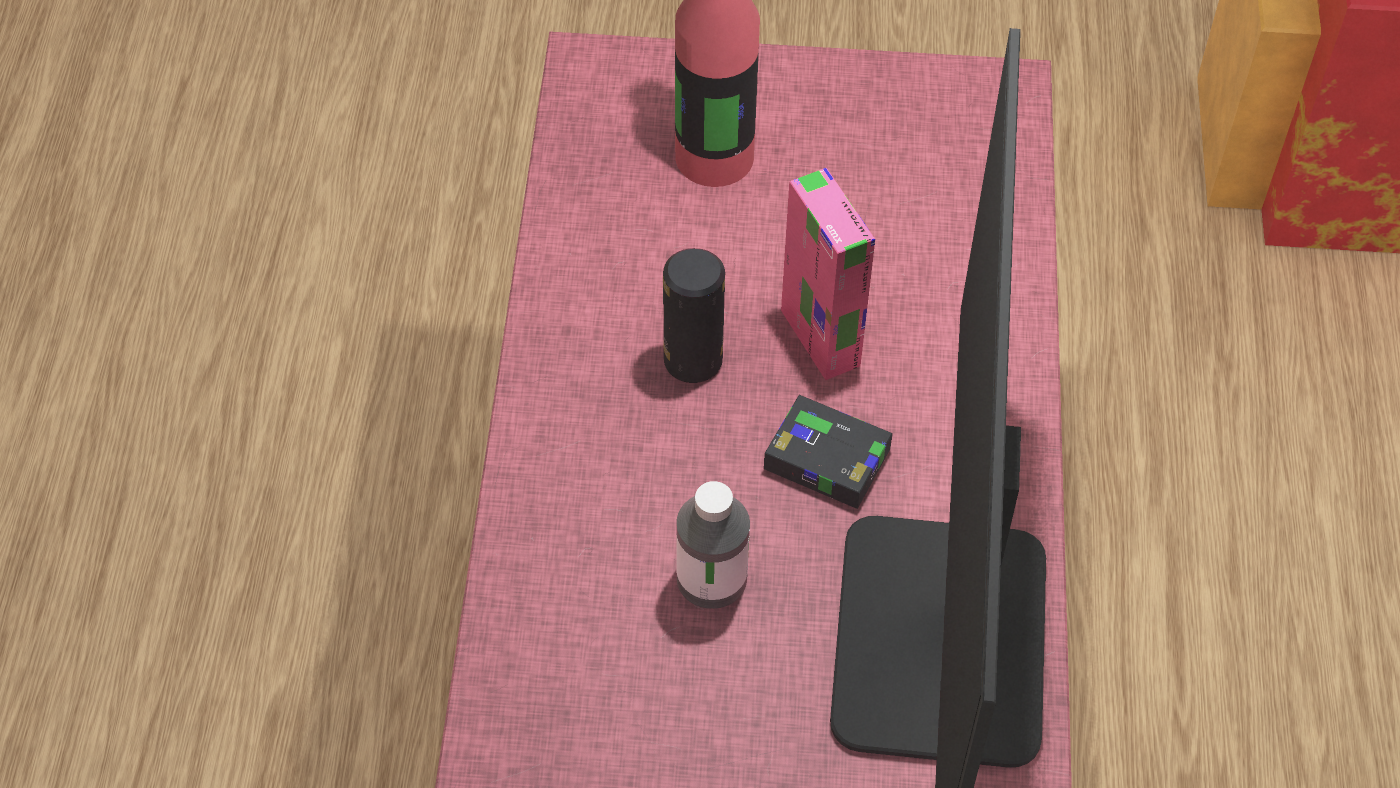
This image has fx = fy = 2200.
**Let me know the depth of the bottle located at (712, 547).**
177 centimetres

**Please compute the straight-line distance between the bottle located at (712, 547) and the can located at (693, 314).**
23 centimetres

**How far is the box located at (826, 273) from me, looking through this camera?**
187 centimetres

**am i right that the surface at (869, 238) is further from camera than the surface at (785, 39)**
No

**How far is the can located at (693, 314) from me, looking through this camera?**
189 centimetres

